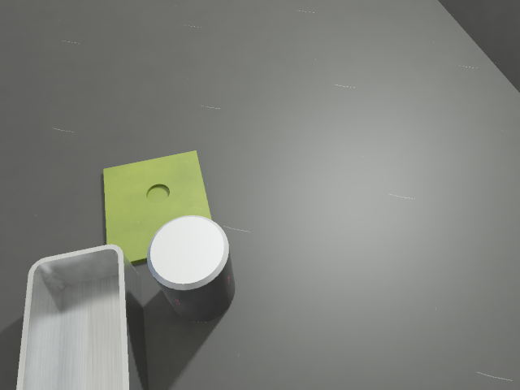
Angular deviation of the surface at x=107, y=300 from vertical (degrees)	90
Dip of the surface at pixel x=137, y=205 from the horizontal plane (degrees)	0
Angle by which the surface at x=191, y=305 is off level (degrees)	90
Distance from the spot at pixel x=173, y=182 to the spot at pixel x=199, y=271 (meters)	0.206
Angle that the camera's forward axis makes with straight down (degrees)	34
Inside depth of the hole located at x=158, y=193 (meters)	0.006
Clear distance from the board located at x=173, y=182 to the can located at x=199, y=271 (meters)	0.016
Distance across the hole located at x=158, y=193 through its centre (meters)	0.030
